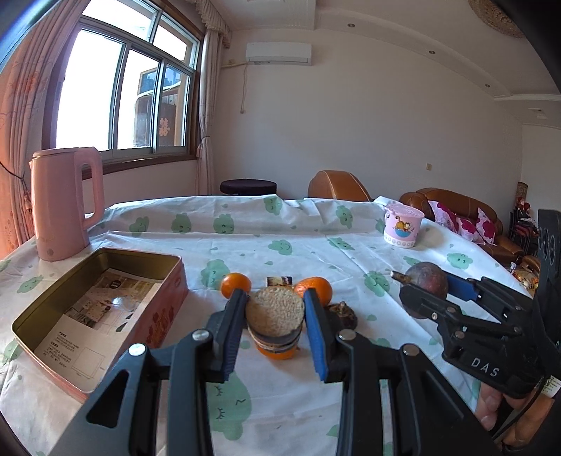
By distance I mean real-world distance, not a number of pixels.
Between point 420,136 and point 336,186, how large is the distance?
1886 mm

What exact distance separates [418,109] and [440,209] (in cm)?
137.0

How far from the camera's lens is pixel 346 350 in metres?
0.07

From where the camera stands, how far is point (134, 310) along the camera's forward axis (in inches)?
7.62

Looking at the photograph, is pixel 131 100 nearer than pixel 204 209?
No

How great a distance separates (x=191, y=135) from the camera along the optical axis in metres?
2.08

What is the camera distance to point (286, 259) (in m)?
0.35

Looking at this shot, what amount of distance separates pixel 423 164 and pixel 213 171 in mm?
2684

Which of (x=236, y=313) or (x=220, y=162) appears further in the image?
(x=220, y=162)

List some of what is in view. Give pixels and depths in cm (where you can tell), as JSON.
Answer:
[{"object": "pink kettle", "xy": [63, 203]}, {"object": "pink cartoon cup", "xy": [402, 226], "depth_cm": 43.3}, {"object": "tablecloth", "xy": [280, 231], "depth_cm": 46.3}, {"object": "open pink tin box", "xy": [101, 316], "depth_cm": 16.9}]

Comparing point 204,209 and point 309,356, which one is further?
point 204,209

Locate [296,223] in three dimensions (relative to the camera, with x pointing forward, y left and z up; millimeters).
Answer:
(471, -35, 10)

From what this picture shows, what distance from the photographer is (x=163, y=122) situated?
166.5 cm

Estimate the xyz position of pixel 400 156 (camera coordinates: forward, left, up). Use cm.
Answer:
(232.5, -153.0, 93.2)

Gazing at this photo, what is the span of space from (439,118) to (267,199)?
10.182 feet

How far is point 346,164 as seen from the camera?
96.26 inches

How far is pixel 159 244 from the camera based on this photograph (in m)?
0.35

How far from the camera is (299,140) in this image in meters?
2.40
